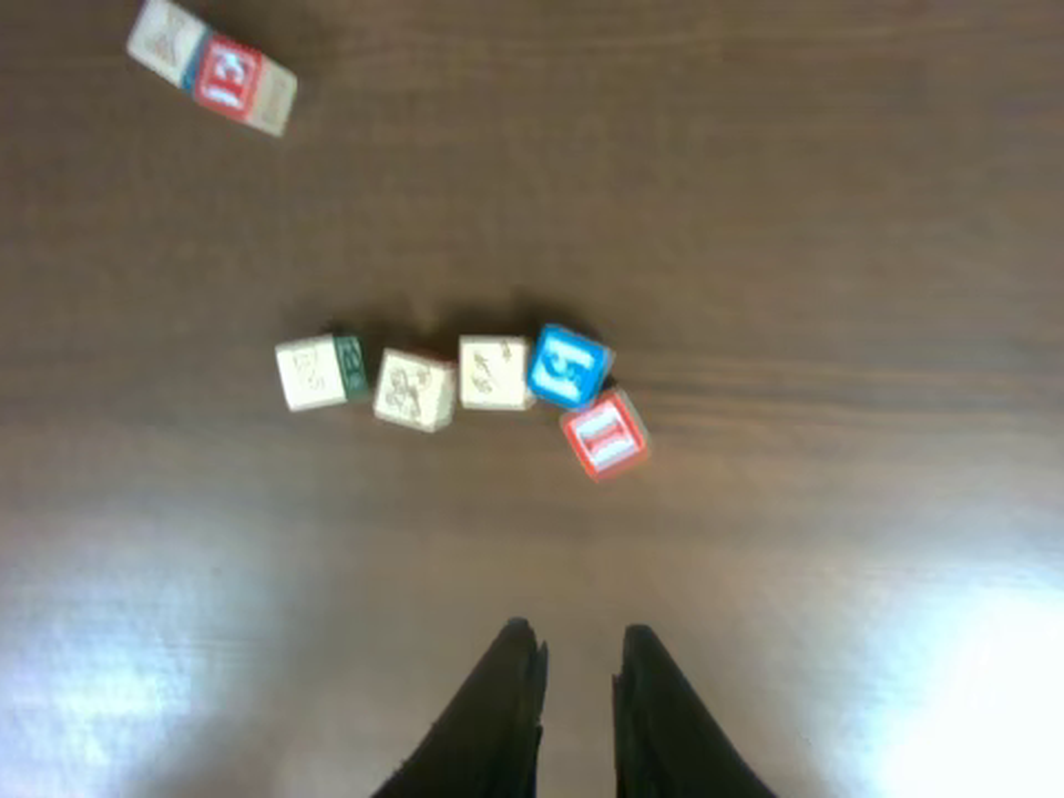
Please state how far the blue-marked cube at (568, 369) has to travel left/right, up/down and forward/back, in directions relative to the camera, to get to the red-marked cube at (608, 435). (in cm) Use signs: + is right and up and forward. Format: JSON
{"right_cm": 1.8, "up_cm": -3.0, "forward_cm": 0.1}

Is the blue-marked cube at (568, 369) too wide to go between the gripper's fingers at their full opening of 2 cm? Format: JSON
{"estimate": true}

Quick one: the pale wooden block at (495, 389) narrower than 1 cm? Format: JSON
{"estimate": false}

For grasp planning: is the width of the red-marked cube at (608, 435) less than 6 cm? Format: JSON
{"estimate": true}

